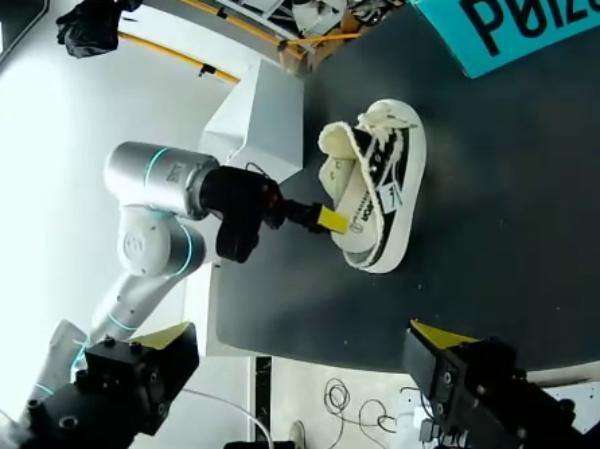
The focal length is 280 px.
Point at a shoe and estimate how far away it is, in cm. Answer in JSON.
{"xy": [371, 184], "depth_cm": 31.5}
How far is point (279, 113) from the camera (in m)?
0.60
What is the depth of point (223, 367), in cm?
161.9
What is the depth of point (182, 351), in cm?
9.2
